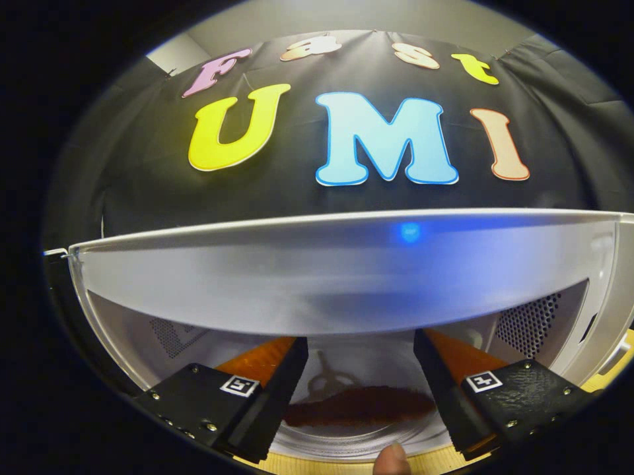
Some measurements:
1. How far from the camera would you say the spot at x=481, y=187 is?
39.0 centimeters.
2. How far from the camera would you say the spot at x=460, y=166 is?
39.9 centimeters.
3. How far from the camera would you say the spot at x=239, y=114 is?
48.0 centimeters.
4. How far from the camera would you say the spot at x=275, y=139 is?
45.7 centimeters.
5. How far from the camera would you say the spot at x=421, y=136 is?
41.3 centimeters.
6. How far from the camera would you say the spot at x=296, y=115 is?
45.5 centimeters.
